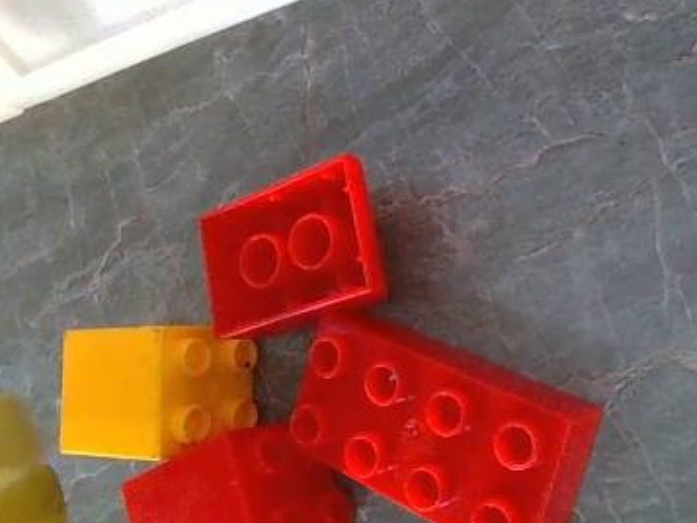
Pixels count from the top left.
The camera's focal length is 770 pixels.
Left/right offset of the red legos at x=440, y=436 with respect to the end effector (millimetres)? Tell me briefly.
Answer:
Probably 2 mm to the left.
